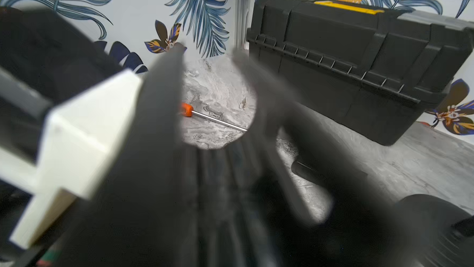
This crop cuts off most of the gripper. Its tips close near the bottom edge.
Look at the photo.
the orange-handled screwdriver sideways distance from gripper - Left: 109 millimeters
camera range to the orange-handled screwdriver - 382 millimeters
